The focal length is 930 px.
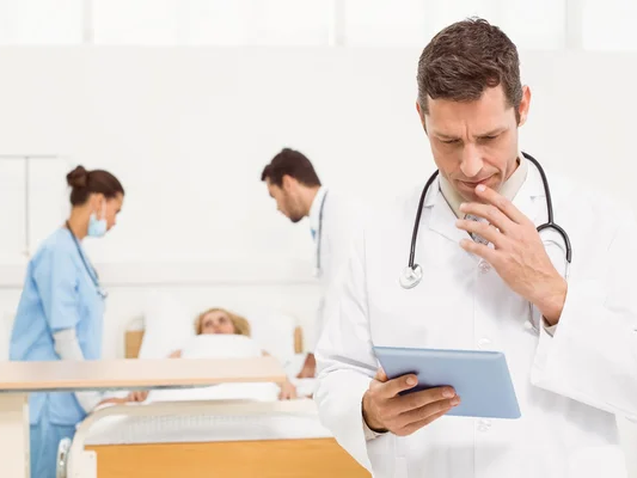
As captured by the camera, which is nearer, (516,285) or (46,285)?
(516,285)

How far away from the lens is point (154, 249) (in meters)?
3.85

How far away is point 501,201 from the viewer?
1.21 metres

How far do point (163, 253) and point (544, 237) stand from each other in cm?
272

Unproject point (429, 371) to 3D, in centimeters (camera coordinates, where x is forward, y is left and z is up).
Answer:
(114, -14, -16)

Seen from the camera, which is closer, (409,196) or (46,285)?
(409,196)

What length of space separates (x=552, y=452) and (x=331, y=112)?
2806 millimetres

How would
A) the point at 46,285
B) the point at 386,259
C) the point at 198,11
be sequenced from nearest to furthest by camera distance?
1. the point at 386,259
2. the point at 46,285
3. the point at 198,11

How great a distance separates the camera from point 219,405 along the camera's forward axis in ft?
8.67

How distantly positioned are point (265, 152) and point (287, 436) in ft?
4.84

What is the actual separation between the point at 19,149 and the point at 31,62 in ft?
1.18

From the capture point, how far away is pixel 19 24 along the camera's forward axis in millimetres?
3869

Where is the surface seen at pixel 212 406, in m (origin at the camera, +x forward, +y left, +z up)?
(2.63, 0.30, -0.47)

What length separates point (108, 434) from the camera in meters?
2.69

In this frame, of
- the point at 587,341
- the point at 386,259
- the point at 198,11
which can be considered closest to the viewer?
the point at 587,341

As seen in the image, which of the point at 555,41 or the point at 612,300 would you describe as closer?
the point at 612,300

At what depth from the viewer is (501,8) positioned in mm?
4055

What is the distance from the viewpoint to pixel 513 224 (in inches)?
47.0

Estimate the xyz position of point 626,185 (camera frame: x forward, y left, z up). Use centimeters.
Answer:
(403, -133, 23)

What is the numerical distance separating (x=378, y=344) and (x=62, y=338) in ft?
7.28

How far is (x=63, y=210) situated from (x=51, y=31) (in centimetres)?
77

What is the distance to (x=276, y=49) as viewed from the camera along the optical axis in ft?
12.8

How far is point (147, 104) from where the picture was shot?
3.83m
